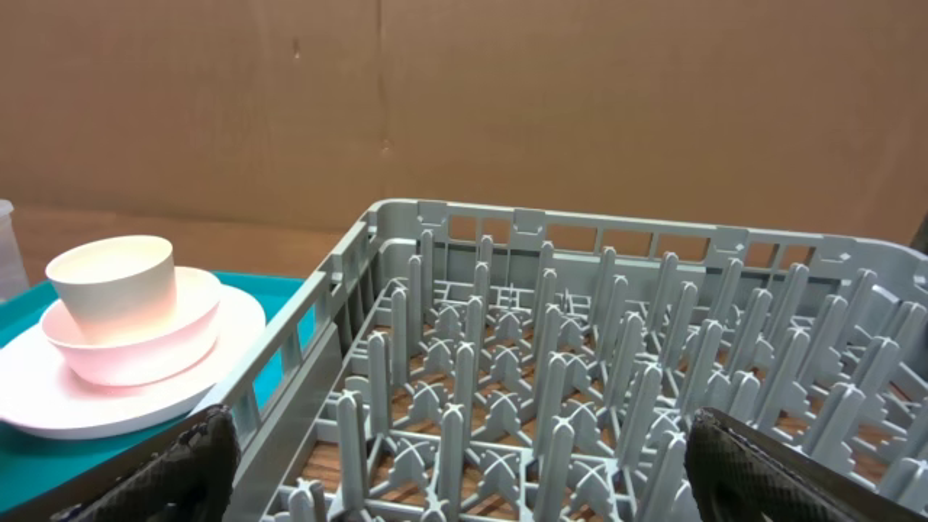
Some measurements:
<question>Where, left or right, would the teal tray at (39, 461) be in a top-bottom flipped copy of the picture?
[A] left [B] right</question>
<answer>[A]</answer>
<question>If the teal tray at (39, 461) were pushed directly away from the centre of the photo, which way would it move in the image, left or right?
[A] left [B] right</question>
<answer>[A]</answer>
